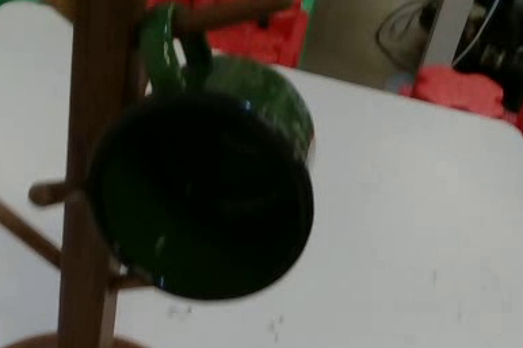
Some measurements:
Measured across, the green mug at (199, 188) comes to 3.1 inches.
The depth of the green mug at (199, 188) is 15.2 inches.
